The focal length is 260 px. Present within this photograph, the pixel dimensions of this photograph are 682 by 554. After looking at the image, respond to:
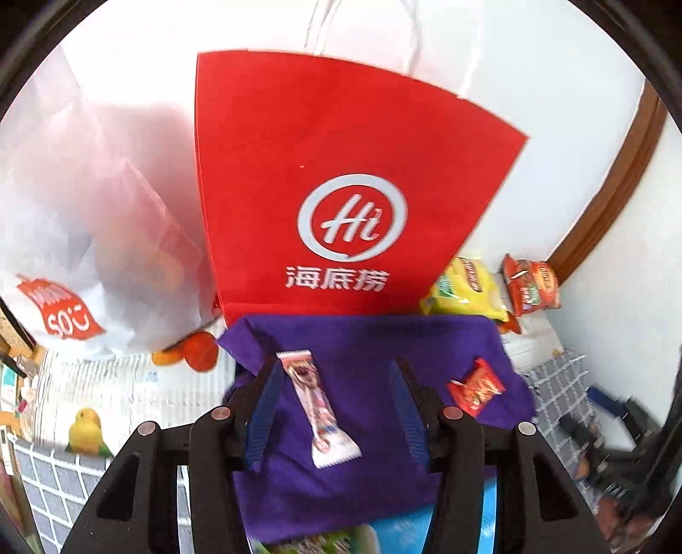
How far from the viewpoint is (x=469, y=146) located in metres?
0.147

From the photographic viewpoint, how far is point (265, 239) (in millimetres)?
194

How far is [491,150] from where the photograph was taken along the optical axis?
147 mm

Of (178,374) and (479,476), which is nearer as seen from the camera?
(479,476)

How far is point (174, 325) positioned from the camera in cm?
22.7

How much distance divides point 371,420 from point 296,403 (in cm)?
7.7

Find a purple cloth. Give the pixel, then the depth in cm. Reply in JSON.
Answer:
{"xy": [367, 460], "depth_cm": 21.2}

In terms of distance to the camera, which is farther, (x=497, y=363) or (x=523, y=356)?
(x=523, y=356)

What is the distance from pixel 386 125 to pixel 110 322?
0.254 m

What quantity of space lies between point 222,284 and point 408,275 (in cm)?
17.8

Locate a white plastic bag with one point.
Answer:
(85, 222)

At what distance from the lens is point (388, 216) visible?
7.67 inches

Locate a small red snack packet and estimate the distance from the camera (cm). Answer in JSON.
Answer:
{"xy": [476, 386], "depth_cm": 26.6}

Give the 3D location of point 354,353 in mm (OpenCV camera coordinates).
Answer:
(21, 64, 288)

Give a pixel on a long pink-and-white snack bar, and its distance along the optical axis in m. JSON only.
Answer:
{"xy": [318, 409], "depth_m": 0.223}

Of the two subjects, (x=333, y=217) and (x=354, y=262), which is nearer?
(x=333, y=217)

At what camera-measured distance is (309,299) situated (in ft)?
0.850

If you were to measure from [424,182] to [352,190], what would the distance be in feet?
0.177

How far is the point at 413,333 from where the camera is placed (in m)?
0.309

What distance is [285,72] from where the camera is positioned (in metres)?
0.100

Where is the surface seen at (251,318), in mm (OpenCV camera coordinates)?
(-84, 23, 254)
